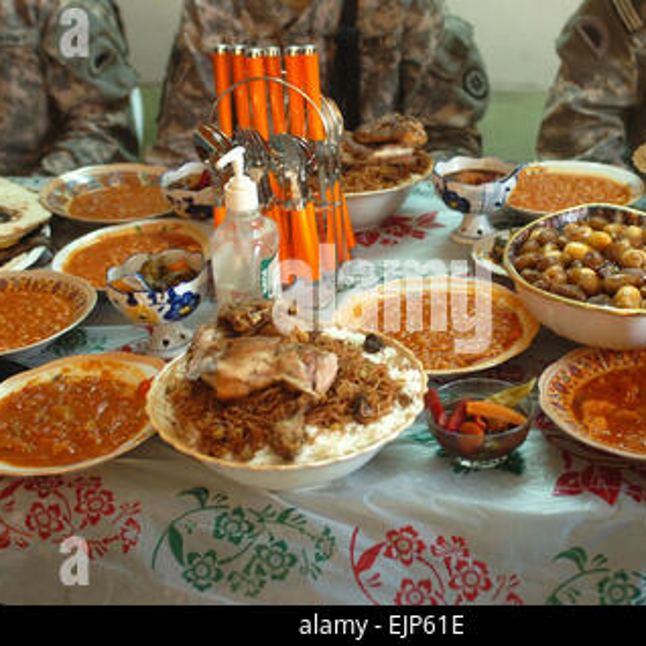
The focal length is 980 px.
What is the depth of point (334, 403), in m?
0.978
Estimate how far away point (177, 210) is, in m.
1.451
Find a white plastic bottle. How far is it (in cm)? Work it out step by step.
Location: (244, 242)
Endpoints: (236, 149), (248, 299)
Size in the image = √((248 - 236)² + (299 - 149)²) = 150 px
Actual size ≈ 17.2 cm
Distance = focal length · actual size / size in the image = 980 · 17.2 / 150 = 112.4 cm
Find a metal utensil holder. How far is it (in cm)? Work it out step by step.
Location: (291, 165)
Endpoints: (250, 78), (338, 267)
Size in the image = √((338 - 250)² + (267 - 78)²) = 208 px
Actual size ≈ 26.4 cm
Distance = focal length · actual size / size in the image = 980 · 26.4 / 208 = 124.4 cm
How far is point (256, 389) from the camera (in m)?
0.961
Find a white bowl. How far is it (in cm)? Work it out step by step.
Location: (263, 470)
Endpoints: (157, 431), (407, 427)
Size in the image = √((407 - 157)² + (431 - 427)²) = 250 px
Actual size ≈ 23.8 cm
Distance = focal length · actual size / size in the image = 980 · 23.8 / 250 = 93.3 cm
